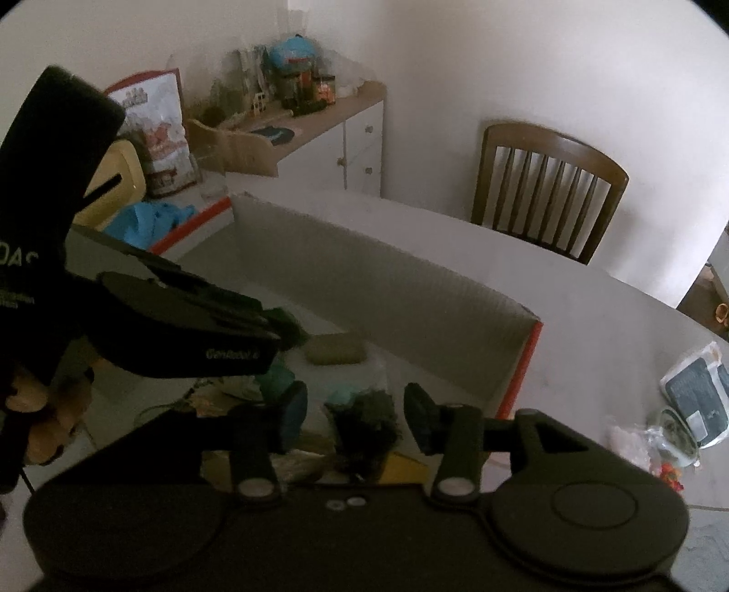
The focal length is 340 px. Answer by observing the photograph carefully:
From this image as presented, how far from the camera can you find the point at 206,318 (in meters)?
0.116

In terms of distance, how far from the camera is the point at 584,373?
274mm

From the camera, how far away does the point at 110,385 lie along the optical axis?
9.74 inches

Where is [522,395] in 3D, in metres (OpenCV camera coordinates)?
(0.144, 0.073, 0.263)

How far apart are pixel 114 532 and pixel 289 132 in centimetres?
70.3

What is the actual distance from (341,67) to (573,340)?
92.9 centimetres

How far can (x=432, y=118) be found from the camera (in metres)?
0.905

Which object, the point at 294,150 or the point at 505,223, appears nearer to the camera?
the point at 294,150

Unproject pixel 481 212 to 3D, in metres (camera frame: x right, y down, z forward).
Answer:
(0.375, -0.296, 0.949)

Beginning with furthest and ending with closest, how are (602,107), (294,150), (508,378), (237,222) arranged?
1. (602,107)
2. (294,150)
3. (237,222)
4. (508,378)

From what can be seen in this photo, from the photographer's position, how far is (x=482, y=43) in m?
0.672

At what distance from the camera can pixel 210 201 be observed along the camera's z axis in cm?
48.2

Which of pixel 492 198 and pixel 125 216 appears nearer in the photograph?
pixel 125 216

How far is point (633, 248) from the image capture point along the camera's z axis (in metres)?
0.865

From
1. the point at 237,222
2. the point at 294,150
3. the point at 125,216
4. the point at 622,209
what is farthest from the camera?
the point at 622,209

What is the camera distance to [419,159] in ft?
3.345

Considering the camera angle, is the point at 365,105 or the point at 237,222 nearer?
the point at 237,222

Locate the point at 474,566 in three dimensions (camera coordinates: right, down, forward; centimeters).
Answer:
(1.7, 3.7, 3.7)

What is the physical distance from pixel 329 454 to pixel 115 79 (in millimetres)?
757

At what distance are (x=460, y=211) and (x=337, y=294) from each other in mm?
942

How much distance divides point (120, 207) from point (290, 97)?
0.544 m

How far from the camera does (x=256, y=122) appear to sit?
68.5cm

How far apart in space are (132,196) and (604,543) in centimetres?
61.7
